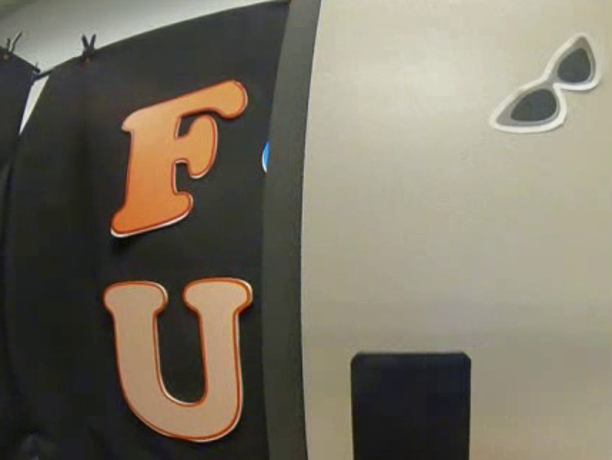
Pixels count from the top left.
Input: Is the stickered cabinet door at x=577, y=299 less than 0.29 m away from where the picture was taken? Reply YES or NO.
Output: YES
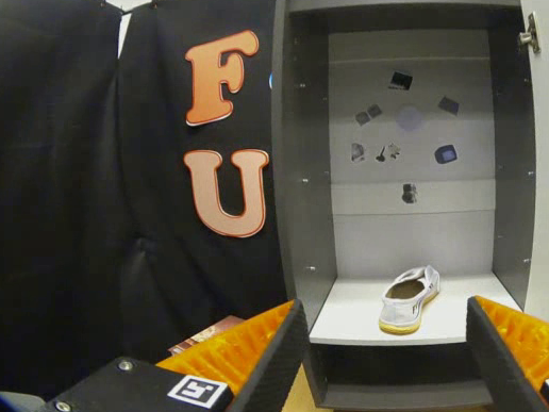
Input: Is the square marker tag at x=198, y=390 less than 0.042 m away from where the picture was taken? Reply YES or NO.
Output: NO
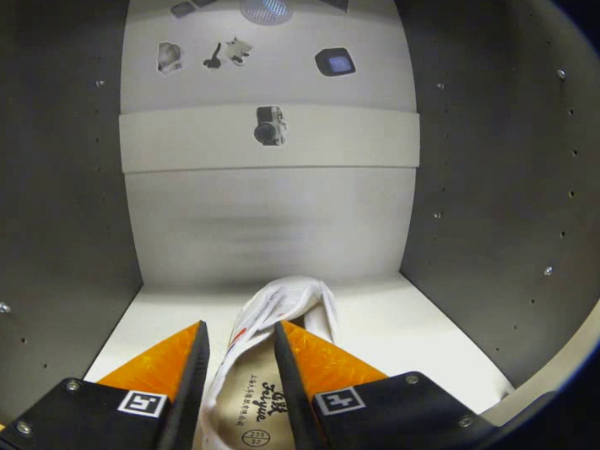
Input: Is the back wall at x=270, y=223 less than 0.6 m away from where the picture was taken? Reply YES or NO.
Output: YES
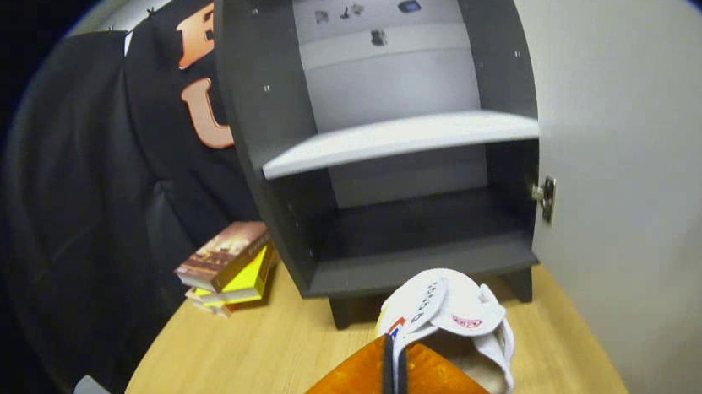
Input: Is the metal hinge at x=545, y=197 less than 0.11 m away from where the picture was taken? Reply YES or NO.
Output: NO
